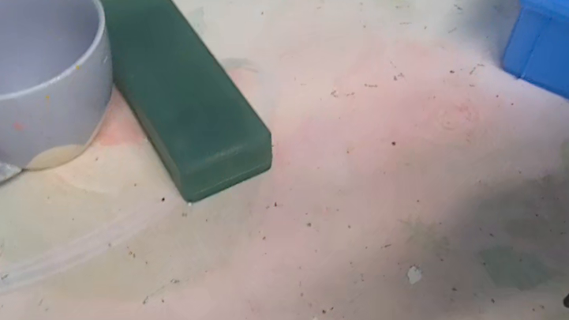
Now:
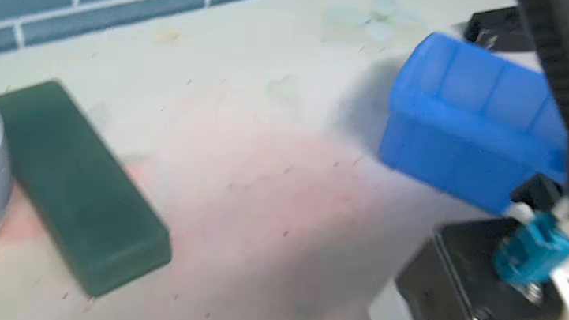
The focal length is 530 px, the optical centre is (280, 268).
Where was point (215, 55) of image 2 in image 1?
out of view
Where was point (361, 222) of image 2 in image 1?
[478, 134]
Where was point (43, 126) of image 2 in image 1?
[142, 26]
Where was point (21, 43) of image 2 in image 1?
out of view
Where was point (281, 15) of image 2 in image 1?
out of view
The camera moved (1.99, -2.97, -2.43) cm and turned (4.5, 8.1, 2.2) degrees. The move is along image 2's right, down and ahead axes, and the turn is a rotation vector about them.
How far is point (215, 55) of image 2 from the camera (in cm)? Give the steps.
In image 1: out of view, so can't triangulate
Depth ≈ 54.3 cm
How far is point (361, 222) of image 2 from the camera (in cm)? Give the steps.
In image 1: (478, 134)
Lens distortion: small, but non-square pixels can throw off triangulation
Depth ≈ 43.8 cm
